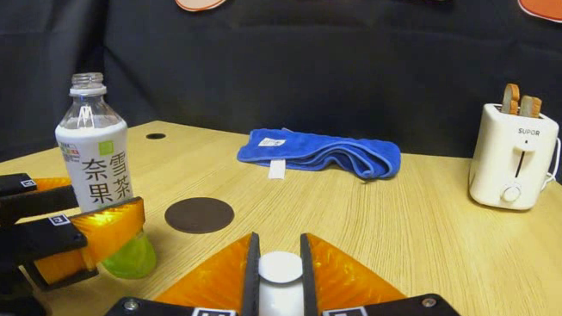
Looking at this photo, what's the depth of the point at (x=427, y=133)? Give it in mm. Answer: 516 millimetres.
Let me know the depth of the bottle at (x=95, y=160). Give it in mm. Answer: 165 millimetres.
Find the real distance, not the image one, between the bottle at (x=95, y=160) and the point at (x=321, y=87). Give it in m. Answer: 0.488 metres.
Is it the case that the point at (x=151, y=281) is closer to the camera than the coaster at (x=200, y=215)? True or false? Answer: True.
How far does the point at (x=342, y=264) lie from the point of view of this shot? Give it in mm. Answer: 125 millimetres.
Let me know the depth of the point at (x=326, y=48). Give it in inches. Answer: 20.4 inches.
